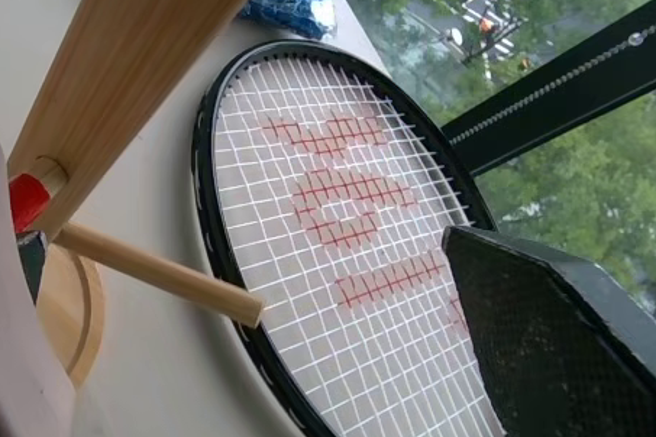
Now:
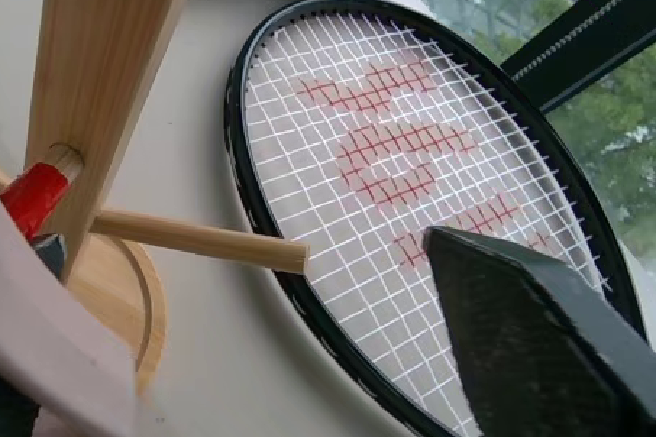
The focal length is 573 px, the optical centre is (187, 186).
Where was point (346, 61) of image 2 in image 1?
[310, 105]
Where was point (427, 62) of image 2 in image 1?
[381, 119]
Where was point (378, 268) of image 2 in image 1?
[319, 305]
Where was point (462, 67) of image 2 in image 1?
[410, 128]
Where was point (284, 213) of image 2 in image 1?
[239, 241]
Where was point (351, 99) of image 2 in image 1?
[311, 141]
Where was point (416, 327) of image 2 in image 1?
[346, 365]
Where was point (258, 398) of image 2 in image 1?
[195, 418]
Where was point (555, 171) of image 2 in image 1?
hidden
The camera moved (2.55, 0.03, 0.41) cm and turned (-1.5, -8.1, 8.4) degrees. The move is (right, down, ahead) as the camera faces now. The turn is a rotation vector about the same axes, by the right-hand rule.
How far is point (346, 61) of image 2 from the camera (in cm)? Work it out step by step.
In image 1: (310, 105)
Lens distortion: small
With the camera's turn undone = (310, 105) rotated by (1.5, 8.1, -8.4) degrees = (383, 62)
Parallax in x = 383 - 346 = 37 px
Pixels from centre = 383 - 187 = 196 px
Depth = (focal length * move right - pixels from centre * move ahead) / parallax = (573 * 2.55 - 196 * 0.41) / 37 = (1461.15 - 80.36) / 37 = 1380.79 / 37 = 37.3 cm
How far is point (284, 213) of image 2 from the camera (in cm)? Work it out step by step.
In image 1: (239, 241)
Lens distortion: small
With the camera's turn undone = (239, 241) rotated by (1.5, 8.1, -8.4) degrees = (328, 213)
Parallax in x = 328 - 284 = 44 px
Pixels from centre = 328 - 187 = 141 px
Depth = (focal length * move right - pixels from centre * move ahead) / parallax = (573 * 2.55 - 141 * 0.41) / 44 = (1461.15 - 57.81) / 44 = 1403.34 / 44 = 31.9 cm
